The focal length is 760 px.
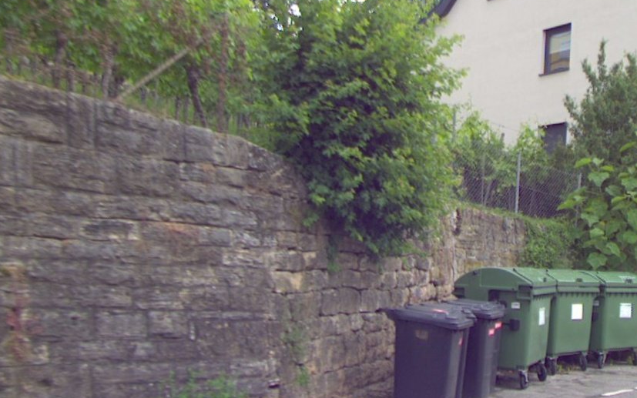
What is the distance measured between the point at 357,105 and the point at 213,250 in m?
1.96

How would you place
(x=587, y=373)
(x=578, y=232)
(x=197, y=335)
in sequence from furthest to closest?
(x=578, y=232) → (x=587, y=373) → (x=197, y=335)

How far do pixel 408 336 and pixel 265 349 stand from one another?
1378mm

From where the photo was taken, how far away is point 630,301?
453 inches

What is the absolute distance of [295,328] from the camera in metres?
6.36

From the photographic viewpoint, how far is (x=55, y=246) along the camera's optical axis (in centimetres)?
521

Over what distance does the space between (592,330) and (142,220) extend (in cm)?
805

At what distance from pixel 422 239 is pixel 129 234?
4.42 meters

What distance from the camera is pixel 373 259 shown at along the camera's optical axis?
785 centimetres

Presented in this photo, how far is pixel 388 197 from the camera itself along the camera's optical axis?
706cm

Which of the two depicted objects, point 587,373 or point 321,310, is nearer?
point 321,310

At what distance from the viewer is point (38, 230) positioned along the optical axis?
5.20 m

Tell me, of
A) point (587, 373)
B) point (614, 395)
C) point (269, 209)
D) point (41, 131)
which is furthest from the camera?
point (587, 373)

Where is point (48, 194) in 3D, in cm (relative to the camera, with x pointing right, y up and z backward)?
(-178, 2, -525)

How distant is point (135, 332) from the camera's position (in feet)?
17.6

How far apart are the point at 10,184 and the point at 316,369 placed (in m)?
2.91

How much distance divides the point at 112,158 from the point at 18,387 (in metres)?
1.64

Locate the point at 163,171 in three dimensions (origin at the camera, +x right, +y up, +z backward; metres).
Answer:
(-1.13, 0.19, -5.81)

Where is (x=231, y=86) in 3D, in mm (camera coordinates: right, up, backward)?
(-714, 901, -6605)

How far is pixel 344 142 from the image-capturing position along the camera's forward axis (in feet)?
22.4

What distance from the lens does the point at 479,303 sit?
26.2 ft

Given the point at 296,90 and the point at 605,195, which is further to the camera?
the point at 605,195

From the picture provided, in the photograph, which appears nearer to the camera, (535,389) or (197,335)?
(197,335)
